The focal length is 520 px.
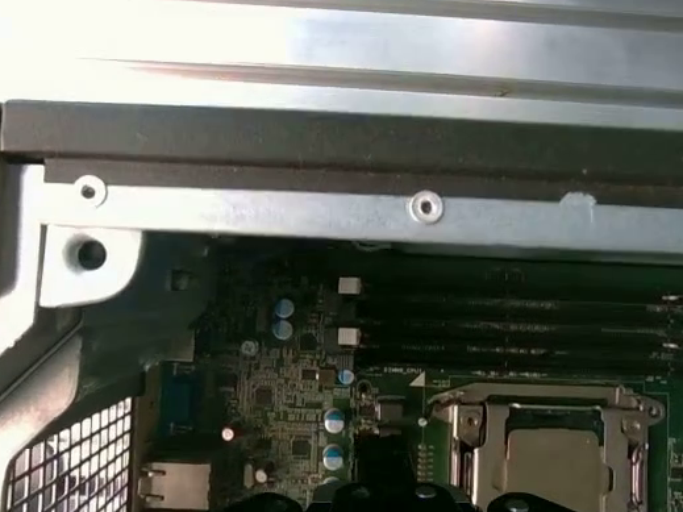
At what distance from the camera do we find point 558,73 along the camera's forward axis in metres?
0.258

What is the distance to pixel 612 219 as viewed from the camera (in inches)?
3.06

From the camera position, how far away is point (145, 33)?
25.4 cm

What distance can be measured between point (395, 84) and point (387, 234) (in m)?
0.198

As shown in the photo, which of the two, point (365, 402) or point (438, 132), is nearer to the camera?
point (438, 132)

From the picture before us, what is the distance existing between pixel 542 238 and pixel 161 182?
57 mm

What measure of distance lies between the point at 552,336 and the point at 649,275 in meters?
0.051

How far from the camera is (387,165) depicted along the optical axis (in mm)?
77

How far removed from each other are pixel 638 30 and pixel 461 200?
24.8cm

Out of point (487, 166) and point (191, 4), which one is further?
point (191, 4)

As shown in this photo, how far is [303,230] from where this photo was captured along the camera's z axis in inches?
3.04

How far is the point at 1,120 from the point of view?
0.077 meters

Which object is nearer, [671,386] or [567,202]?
[567,202]

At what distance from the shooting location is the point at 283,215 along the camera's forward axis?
0.077 meters

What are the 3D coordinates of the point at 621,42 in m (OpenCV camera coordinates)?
(0.141, -0.107, 0.259)

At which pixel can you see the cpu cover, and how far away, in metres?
[470,436], 0.218 metres

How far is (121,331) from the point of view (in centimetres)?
11.7

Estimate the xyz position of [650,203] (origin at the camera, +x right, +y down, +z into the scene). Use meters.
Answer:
(0.047, -0.008, 0.078)
